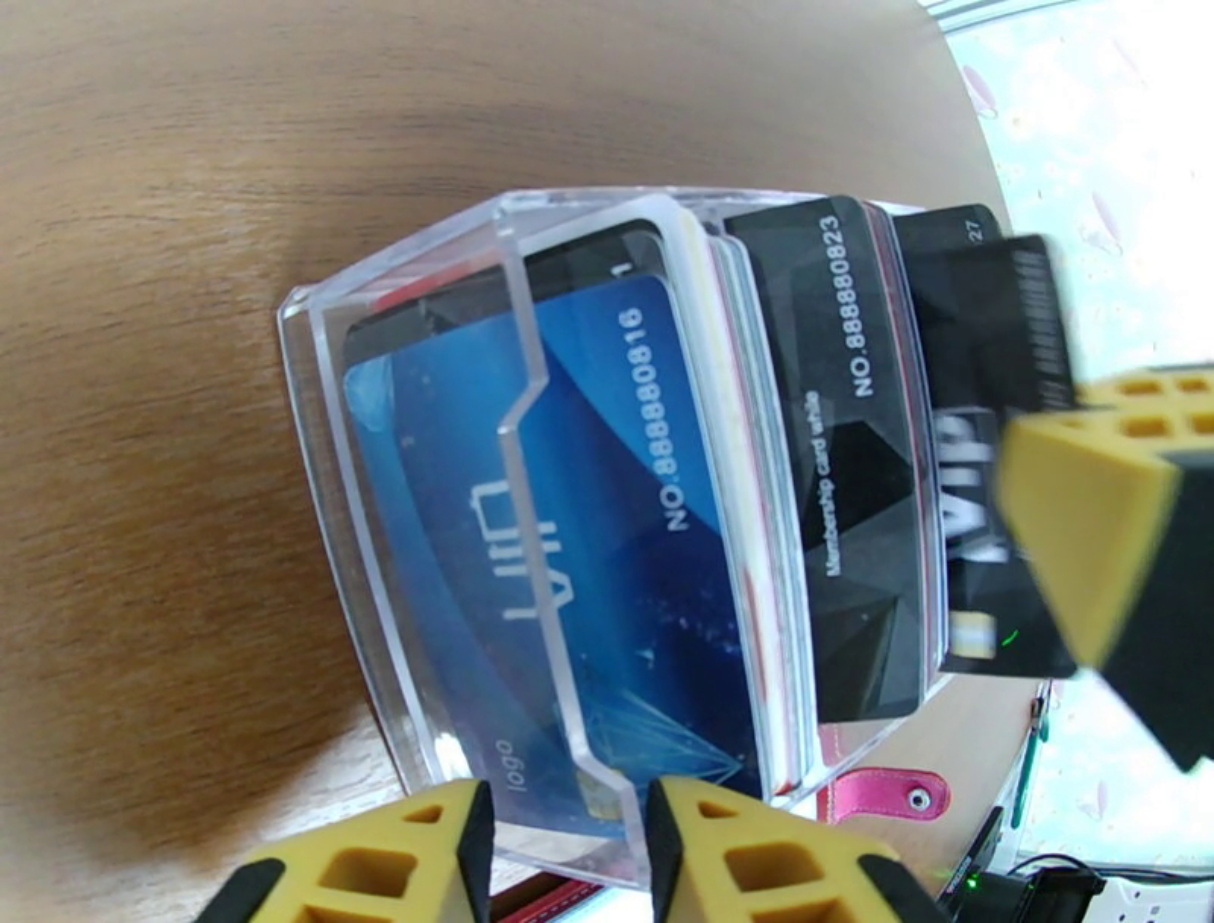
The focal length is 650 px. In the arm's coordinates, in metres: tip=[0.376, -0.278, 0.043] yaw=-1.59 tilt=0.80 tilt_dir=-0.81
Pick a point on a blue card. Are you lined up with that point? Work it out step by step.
Blue card: pixel (613, 444)
Spot straight below the gripper: (595, 793)
Gap right in the image ≈ -0.011 m (measured parallel to the ground, though from here the point appears right of the landing spot)
Gap up in the image ≈ 0.052 m
Image right, in the arm's axes = (cos(yaw), sin(yaw)) = (cos(-1.59), sin(-1.59)) = (-0.019, -1.000)
Image up, in the arm's axes = (-sin(yaw), cos(yaw)) = (1.000, -0.019)
Move = gap right × image right + gap up × image up = -0.011 × (-0.019, -1.000) + 0.052 × (1.000, -0.019) = (0.052, 0.010) m
Goal = tip + move = (0.376, -0.278) + (0.052, 0.010) = (0.428, -0.268) m
Length of the move = √(0.052² + 0.010²) = 0.053 m
Lined up (within 0.02 m)? 0.053 ≥ 0.02, so no
